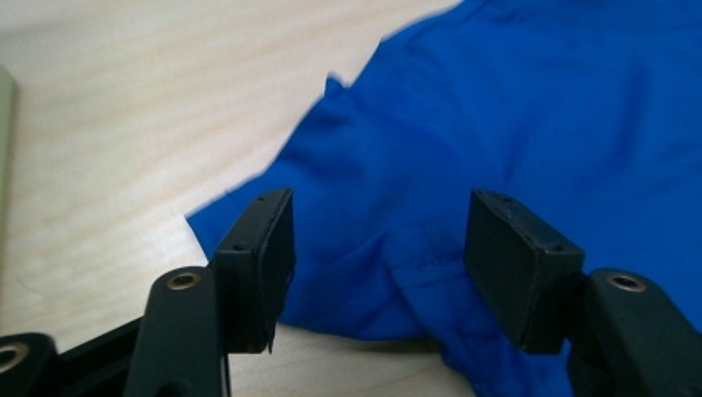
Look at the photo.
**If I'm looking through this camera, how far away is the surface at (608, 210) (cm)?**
13.6 cm

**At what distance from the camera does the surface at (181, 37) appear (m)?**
0.198 m

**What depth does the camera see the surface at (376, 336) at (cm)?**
11.9 cm

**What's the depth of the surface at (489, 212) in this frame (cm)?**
8.9 cm

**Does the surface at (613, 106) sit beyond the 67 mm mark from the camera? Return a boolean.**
true

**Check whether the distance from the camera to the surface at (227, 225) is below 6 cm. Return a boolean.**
false

